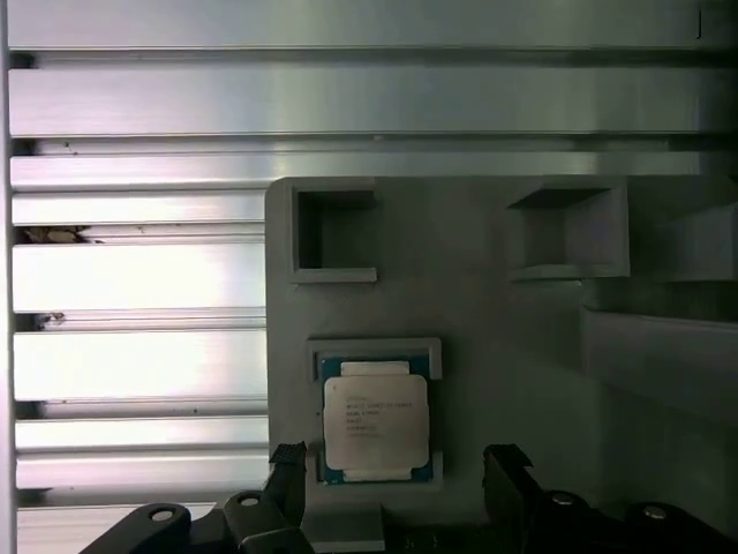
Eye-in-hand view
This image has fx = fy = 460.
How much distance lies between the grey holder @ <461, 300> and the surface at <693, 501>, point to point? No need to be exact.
Around 0.14 m.
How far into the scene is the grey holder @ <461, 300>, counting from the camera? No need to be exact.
Around 0.20 m.
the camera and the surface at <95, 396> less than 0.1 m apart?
No.
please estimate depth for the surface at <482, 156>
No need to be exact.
Around 0.21 m.
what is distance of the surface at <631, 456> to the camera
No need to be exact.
Around 0.21 m.
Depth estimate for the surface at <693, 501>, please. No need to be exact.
Around 0.21 m.
